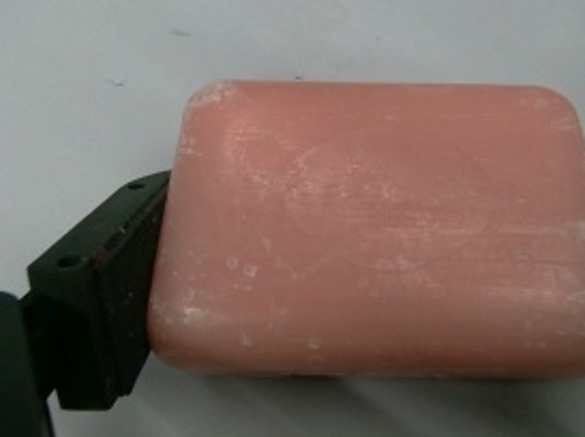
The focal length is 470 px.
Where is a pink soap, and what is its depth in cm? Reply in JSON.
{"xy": [388, 240], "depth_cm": 7.0}
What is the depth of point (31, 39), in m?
0.129
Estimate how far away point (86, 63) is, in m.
0.125
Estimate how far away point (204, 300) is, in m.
0.067
